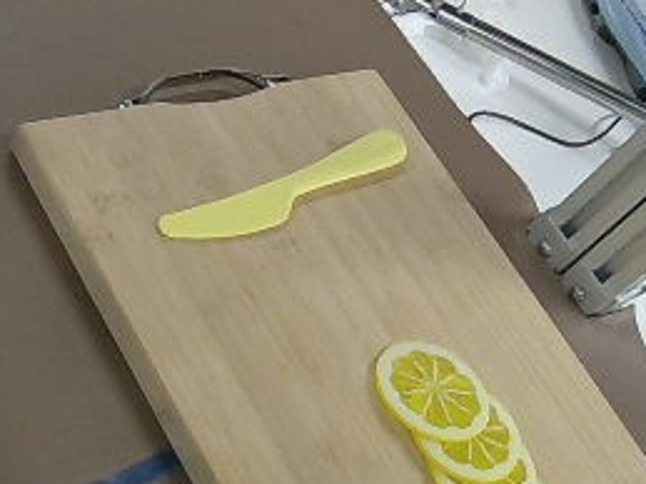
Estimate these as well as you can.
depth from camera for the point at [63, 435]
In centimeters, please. I'd estimate 47.4 centimeters.
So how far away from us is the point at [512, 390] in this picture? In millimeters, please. Depth: 585 millimeters.
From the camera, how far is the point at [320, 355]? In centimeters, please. 54.0 centimeters or so.
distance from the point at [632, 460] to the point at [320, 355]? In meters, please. They're about 0.182 meters apart.
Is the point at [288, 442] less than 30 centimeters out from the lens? nope
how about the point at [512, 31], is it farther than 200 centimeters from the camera nope
